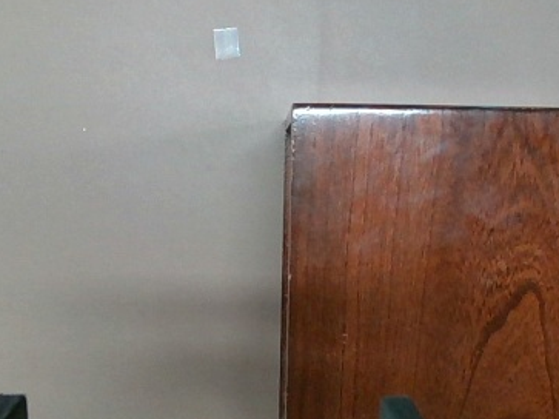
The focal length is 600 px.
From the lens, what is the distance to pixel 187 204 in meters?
0.598

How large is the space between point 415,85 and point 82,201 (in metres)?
0.352

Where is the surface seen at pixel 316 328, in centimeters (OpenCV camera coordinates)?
(2.4, 7.8, 39.7)

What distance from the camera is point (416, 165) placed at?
1.279ft

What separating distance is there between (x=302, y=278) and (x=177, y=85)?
0.922 feet

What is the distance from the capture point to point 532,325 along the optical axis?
402 mm

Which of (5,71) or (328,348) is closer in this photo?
(328,348)

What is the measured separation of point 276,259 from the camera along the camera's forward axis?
23.80 inches

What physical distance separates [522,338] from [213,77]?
1.186 ft

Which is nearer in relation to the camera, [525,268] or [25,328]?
[525,268]

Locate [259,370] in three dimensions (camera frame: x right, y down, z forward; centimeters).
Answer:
(-2.1, 16.4, 61.4)

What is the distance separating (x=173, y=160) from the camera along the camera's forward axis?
59.3 cm

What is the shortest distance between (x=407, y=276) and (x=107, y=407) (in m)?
0.377

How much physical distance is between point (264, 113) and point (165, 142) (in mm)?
103

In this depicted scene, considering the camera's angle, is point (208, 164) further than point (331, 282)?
Yes

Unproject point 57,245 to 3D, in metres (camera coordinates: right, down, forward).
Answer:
(-0.227, 0.037, 0.598)

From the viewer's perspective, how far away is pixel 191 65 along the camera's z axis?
58.5 cm

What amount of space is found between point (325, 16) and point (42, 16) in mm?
282

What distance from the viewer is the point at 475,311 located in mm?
400

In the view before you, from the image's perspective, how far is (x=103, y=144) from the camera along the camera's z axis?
590mm

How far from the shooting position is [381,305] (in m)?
0.397
